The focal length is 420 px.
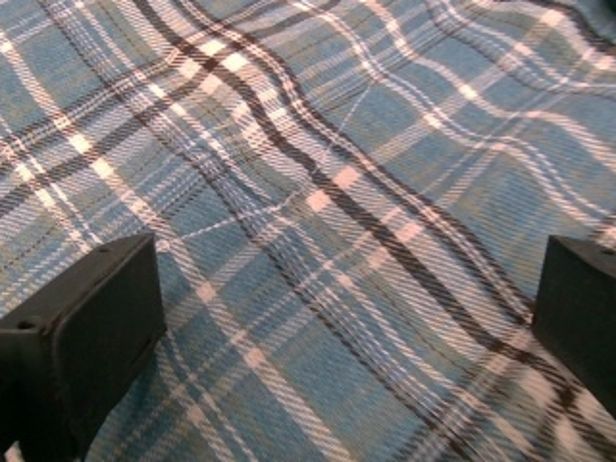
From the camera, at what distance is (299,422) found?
8.4 centimetres

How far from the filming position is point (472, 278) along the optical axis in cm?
9.6

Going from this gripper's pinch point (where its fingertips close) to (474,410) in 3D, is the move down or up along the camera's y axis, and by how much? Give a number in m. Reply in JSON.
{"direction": "down", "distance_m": 0.029}

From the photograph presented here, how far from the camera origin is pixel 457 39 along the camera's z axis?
0.431 ft

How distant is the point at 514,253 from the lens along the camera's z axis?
9.8cm

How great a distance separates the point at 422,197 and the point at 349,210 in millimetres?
19

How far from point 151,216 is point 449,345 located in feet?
0.250

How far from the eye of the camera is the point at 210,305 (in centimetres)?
9.4

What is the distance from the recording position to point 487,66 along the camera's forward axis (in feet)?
0.413

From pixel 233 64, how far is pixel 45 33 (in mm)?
63

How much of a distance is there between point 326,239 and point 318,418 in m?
0.040

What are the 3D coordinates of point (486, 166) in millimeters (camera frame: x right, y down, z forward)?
(46, -17, 108)

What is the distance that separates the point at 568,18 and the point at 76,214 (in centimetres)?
15.8

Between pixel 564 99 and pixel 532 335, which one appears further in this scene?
pixel 564 99

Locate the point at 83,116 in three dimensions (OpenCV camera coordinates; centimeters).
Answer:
(-6.4, -3.3, 11.9)

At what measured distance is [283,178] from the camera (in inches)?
4.25

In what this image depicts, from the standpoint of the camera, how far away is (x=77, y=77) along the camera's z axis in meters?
0.125

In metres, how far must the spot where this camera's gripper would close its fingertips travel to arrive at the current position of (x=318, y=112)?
0.042

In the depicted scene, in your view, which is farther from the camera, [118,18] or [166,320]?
[118,18]

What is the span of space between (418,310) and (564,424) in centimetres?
3.5

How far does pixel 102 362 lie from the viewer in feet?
0.220

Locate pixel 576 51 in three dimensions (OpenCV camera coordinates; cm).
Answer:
(8.2, -5.5, 12.6)

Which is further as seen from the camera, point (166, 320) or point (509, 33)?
point (509, 33)

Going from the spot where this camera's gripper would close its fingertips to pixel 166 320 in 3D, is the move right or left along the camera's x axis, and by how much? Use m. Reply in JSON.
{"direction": "left", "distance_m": 0.042}

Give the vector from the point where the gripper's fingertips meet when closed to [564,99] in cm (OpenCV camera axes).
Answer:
(6.2, -4.5, 0.4)
